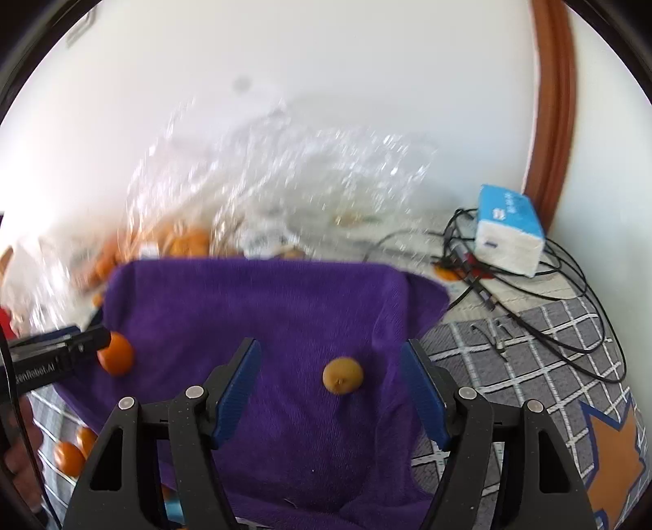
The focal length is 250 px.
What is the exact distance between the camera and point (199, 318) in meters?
0.23

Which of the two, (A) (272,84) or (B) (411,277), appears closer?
(B) (411,277)

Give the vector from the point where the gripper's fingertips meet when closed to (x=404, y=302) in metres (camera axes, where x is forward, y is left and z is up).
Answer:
(0.062, -0.056, 0.017)

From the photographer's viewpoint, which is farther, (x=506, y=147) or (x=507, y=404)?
(x=506, y=147)

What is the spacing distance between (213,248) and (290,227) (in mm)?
96

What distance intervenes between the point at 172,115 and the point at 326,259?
0.31 metres

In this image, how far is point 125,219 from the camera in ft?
0.95

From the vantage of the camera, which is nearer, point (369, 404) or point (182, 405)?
point (182, 405)

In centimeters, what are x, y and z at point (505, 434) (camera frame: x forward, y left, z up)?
(5.7, -5.9, -5.3)

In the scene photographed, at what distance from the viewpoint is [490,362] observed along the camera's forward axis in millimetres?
172

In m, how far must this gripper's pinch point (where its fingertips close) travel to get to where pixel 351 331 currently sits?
0.08

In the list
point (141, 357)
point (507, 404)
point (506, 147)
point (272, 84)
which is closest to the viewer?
point (507, 404)

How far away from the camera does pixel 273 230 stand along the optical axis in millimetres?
262

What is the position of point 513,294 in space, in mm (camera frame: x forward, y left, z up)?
(226, -203, -19)

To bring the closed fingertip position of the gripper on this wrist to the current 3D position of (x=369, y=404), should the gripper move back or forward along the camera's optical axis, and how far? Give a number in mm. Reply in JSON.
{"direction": "forward", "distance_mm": 29}

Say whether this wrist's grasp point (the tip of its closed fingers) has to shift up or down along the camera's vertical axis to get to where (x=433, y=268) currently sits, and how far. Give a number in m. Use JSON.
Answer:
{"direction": "up", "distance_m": 0.047}

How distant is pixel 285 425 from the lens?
15.1 centimetres

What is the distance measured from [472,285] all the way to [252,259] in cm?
23.1

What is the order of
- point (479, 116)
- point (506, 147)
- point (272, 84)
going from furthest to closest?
1. point (506, 147)
2. point (479, 116)
3. point (272, 84)

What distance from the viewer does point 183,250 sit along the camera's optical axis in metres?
0.28

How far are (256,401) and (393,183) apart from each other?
26.1cm

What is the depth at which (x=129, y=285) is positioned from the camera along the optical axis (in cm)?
24.5

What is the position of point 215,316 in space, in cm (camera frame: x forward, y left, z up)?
(22.8, 11.3, -3.8)

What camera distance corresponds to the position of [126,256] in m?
0.29

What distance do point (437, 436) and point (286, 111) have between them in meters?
0.35

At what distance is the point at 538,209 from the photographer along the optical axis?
33.3 cm

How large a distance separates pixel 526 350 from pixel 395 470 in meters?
0.17
